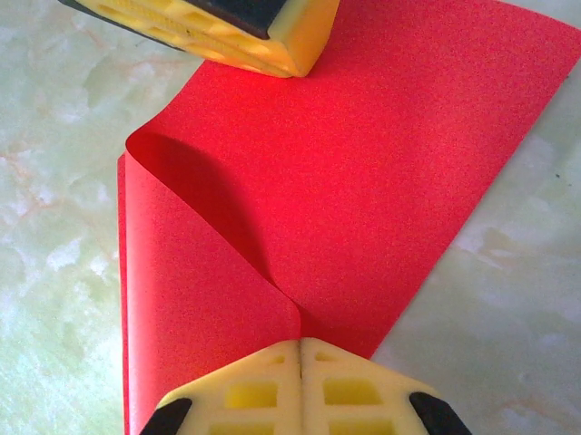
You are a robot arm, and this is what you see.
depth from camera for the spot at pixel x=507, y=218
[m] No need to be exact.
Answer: Around 0.09m
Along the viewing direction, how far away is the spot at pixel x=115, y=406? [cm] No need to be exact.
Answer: Around 11cm
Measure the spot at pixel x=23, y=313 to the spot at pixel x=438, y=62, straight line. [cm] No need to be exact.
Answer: Around 16cm
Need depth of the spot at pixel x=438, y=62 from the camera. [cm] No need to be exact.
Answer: Around 10cm
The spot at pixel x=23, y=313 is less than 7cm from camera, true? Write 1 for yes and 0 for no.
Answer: 0
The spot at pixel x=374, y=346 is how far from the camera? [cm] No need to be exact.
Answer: Around 9cm
